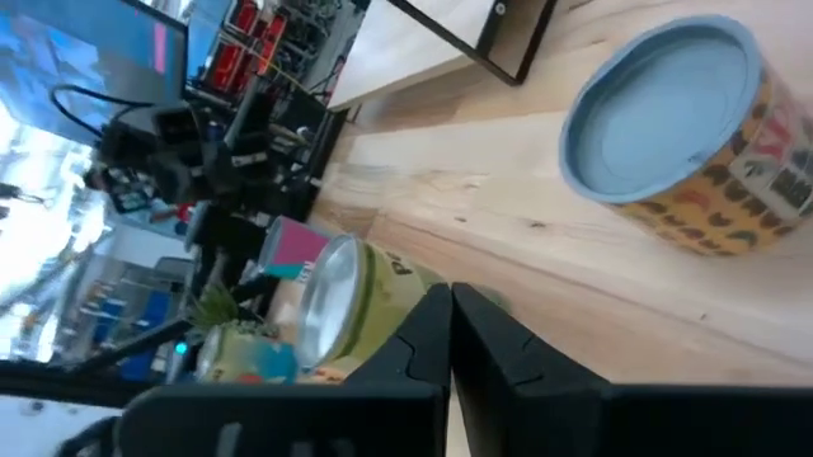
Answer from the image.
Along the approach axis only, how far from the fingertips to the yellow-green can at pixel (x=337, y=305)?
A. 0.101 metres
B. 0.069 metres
B
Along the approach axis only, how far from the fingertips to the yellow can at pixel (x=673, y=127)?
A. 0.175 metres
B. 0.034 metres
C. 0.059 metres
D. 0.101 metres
B
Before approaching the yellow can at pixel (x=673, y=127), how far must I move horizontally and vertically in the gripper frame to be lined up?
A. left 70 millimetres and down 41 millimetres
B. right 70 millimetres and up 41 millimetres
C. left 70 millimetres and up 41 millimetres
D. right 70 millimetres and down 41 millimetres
B
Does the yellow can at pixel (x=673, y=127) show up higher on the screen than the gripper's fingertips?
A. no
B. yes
B
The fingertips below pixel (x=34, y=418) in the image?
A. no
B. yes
A
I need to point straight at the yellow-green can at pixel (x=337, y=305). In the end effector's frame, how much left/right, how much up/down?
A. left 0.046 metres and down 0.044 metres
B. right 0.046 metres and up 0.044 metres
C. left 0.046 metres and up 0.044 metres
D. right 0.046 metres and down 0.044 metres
A
